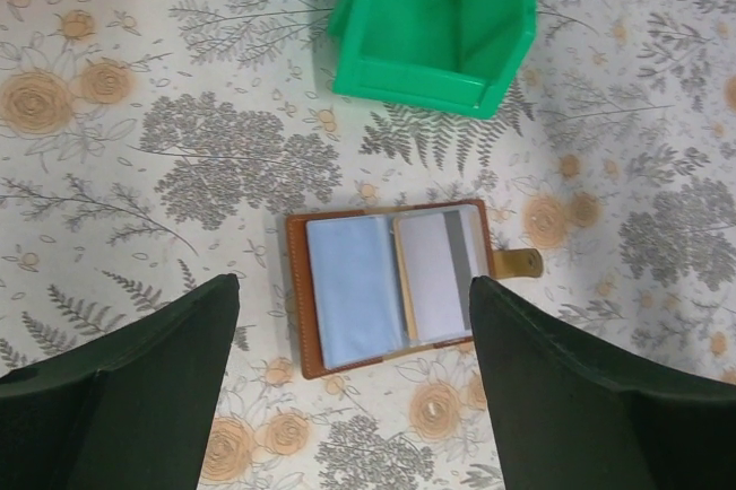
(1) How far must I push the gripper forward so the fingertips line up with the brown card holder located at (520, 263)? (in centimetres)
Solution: 13.1 centimeters
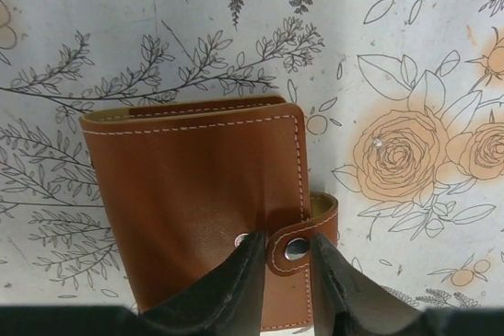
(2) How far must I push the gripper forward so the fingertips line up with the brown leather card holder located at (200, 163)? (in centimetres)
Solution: 1.2 centimeters
